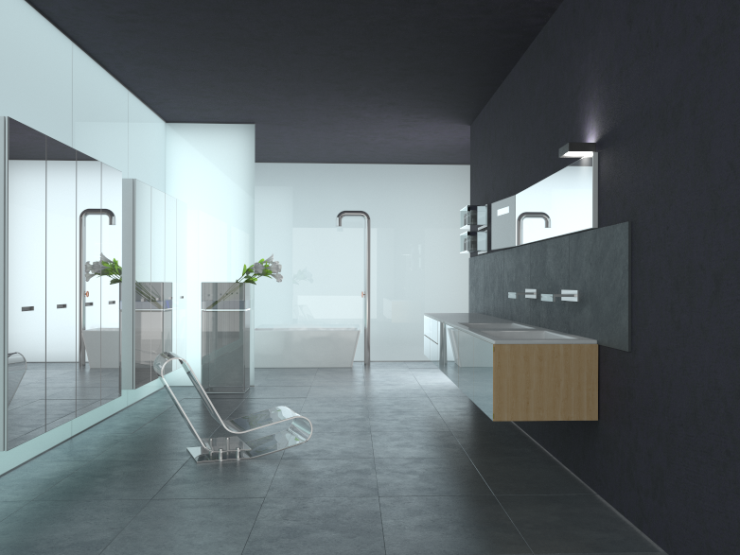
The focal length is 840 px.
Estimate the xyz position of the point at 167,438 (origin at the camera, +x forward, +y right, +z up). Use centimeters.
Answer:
(804, -192, -153)

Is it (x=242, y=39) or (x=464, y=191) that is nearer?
(x=242, y=39)

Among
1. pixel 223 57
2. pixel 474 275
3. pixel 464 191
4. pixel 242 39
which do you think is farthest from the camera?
pixel 464 191

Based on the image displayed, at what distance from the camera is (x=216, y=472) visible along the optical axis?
21.5ft

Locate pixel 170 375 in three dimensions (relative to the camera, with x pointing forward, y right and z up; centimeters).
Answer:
(1209, -284, -141)

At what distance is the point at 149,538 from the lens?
16.0ft

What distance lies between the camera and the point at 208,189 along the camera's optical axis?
12.1m

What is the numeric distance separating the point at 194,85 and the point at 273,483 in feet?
17.9

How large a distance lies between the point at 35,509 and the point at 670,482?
13.0ft

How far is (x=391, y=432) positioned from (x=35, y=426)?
3433 mm

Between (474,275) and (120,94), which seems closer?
(120,94)

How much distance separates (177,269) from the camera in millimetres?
11009

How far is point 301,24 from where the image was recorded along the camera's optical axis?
296 inches

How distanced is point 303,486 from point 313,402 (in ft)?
14.3

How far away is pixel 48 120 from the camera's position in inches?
295

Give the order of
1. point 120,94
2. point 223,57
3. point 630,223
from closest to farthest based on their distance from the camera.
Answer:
point 630,223
point 223,57
point 120,94

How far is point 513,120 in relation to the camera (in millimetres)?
8926

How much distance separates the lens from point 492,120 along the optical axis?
33.7 ft

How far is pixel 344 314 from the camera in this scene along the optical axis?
630 inches

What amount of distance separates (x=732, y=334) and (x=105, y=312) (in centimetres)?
578

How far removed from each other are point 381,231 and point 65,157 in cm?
963

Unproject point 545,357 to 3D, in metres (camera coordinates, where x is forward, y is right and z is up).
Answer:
(5.74, 1.21, -0.55)

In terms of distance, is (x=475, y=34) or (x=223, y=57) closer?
(x=475, y=34)
